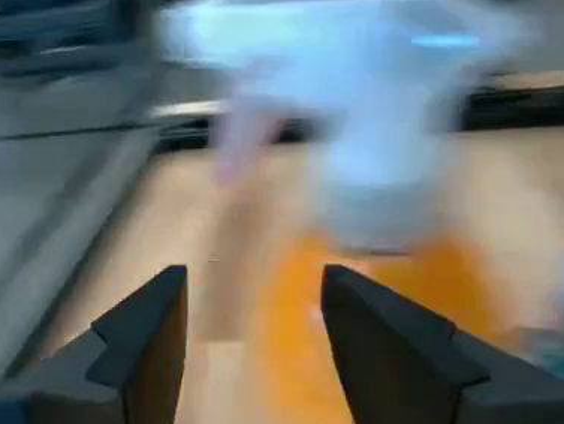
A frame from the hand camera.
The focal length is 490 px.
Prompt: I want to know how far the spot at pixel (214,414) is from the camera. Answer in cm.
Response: Roughly 32.1 centimeters from the viewpoint.

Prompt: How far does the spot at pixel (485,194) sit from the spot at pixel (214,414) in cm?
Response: approx 34.9 centimeters

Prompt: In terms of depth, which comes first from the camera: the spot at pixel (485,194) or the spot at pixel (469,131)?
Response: The spot at pixel (485,194) is nearer the lens.

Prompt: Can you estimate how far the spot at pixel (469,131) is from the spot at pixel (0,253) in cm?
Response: They're about 189.4 centimeters apart.

